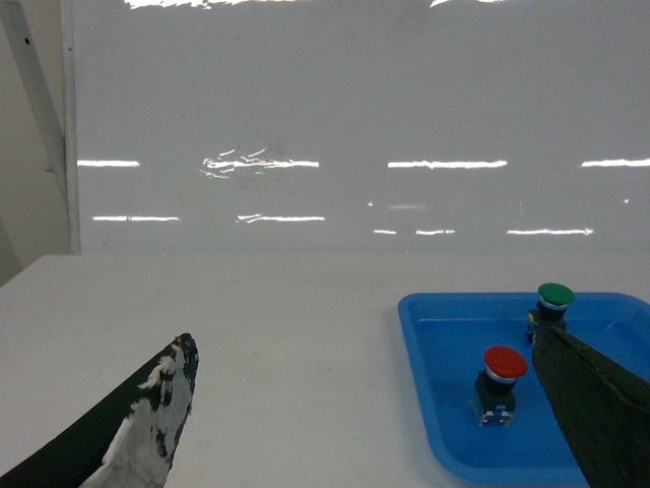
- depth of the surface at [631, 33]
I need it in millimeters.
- ~662 millimeters
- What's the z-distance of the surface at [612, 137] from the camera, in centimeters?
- ~68.8 centimeters
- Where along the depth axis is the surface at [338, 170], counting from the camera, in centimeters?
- ~69.9 centimeters
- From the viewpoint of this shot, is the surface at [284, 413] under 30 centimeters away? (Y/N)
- N
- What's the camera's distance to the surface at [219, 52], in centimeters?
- ~67.1 centimeters
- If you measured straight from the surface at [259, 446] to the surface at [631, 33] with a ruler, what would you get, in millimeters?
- ~827 millimeters
